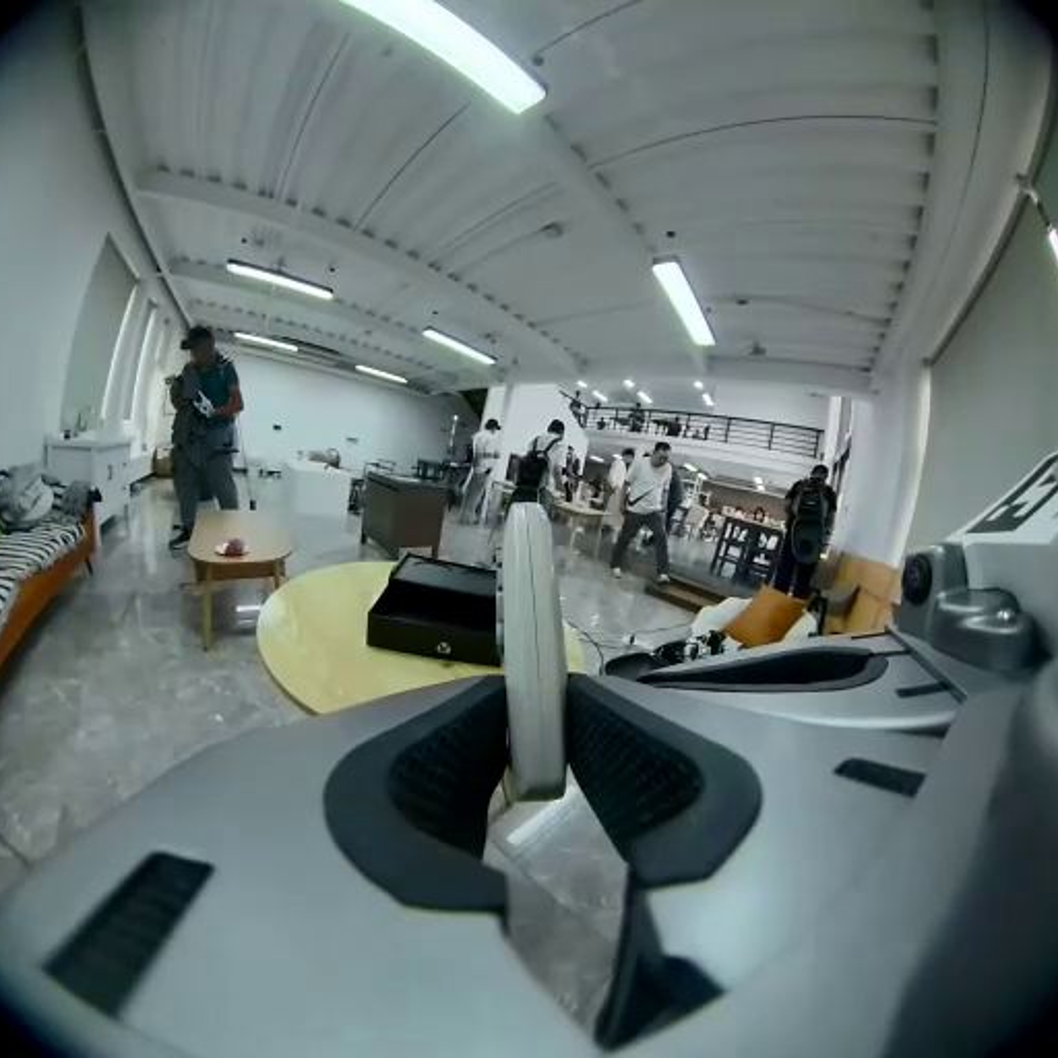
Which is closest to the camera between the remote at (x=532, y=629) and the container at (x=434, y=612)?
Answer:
Of the remote at (x=532, y=629) and the container at (x=434, y=612), the camera is closer to the remote.
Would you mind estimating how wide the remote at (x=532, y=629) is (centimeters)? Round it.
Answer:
The remote at (x=532, y=629) has a width of 2 cm.
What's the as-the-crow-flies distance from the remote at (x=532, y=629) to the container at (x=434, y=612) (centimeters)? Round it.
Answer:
In the real scene, the remote at (x=532, y=629) and the container at (x=434, y=612) are separated by 57 cm, point to point.
